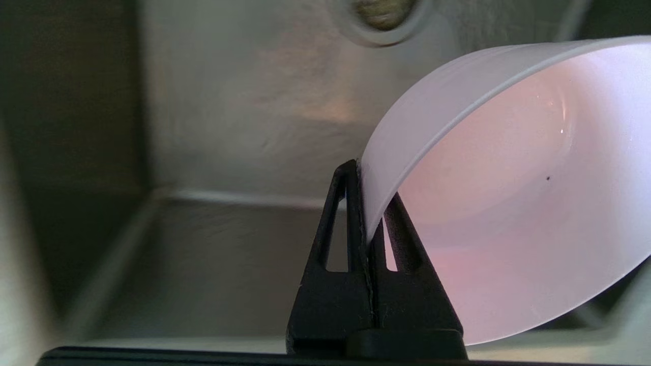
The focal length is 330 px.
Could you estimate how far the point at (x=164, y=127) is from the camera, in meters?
0.373 meters
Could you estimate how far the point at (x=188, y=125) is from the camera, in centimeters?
37.6 centimeters
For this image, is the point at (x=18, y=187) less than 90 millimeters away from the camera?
Nope
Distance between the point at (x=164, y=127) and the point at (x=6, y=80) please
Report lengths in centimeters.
20.3 centimeters
